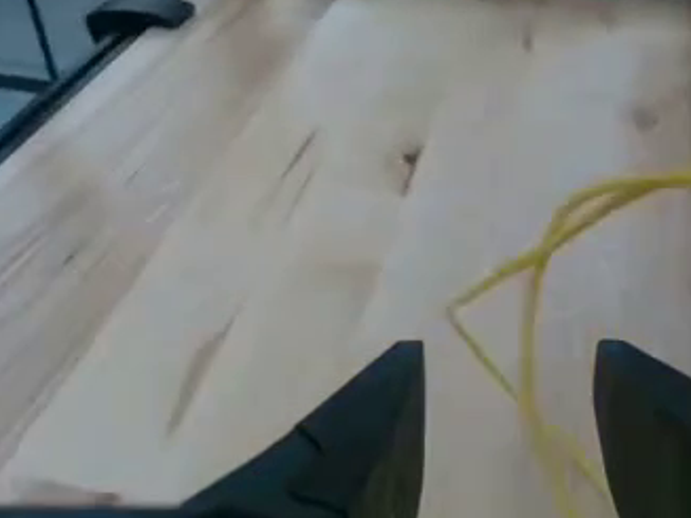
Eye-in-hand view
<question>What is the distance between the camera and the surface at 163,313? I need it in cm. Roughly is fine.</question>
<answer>I'd say 26 centimeters.</answer>
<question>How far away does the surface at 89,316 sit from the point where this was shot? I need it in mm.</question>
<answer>It's 259 millimeters away.</answer>
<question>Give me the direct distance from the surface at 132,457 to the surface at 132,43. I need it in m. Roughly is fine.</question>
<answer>About 0.27 meters.</answer>
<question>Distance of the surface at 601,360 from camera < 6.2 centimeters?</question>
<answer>no</answer>
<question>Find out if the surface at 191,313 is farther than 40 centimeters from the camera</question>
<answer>no</answer>
